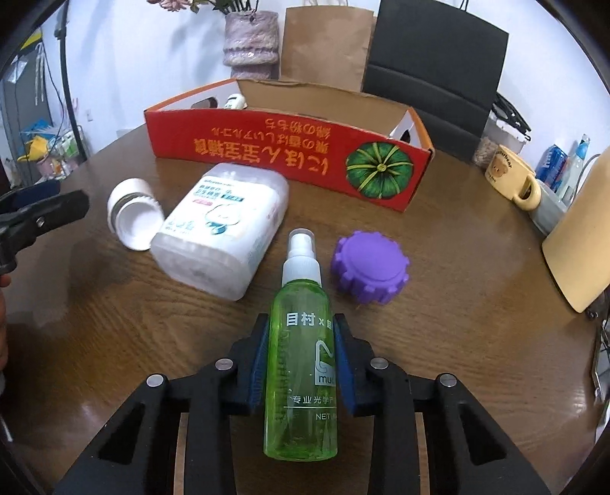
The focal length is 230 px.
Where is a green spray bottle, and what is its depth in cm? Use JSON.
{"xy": [301, 362], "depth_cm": 9.1}
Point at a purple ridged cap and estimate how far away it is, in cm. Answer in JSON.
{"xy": [368, 265], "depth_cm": 14.2}
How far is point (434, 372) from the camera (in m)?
0.12
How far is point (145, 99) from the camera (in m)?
0.62
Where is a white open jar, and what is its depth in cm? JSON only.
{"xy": [134, 211], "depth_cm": 13.6}
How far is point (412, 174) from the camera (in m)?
0.17
